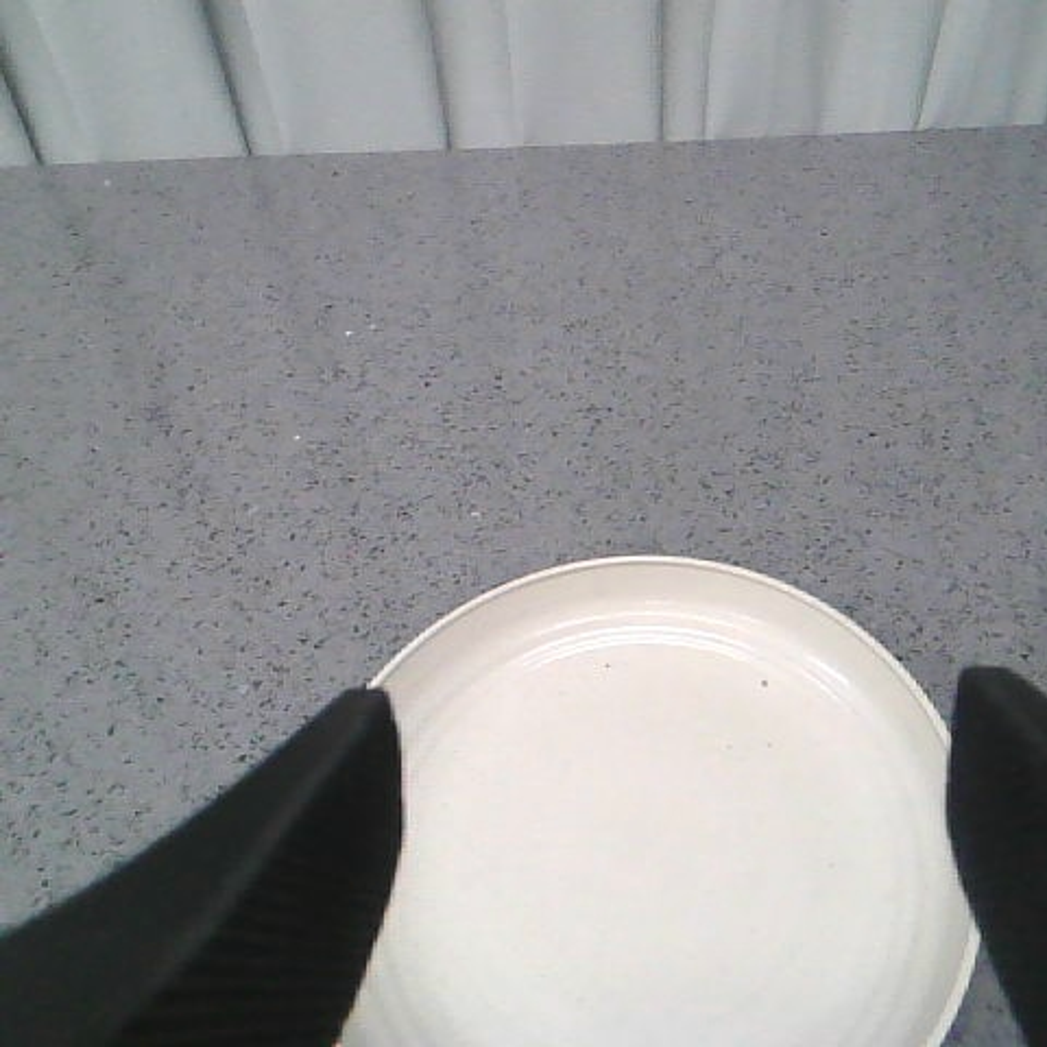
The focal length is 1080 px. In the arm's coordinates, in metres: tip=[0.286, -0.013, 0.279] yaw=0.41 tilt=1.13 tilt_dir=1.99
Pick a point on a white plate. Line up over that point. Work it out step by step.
White plate: at (677, 840)
Where the gripper would land: below the picture
Gap right in the picture ≈ 0.002 m
Gap up in the picture ≈ 0.087 m
Picture right, in the arm's axes = (cos(yaw), sin(yaw)) = (cos(0.41), sin(0.41)) = (0.917, 0.399)
Picture up, in the arm's axes = (-sin(yaw), cos(yaw)) = (-0.399, 0.917)
Move = gap right × picture right + gap up × picture up = 0.002 × (0.917, 0.399) + 0.087 × (-0.399, 0.917) = (-0.033, 0.081) m
Goal = tip + move = (0.286, -0.013) + (-0.033, 0.081) = (0.253, 0.068) m
Distance to move = √((-0.033)² + 0.081²) = 0.087 m
Lined up to begin with (within 0.02 m)? 0.087 ≥ 0.02, so no
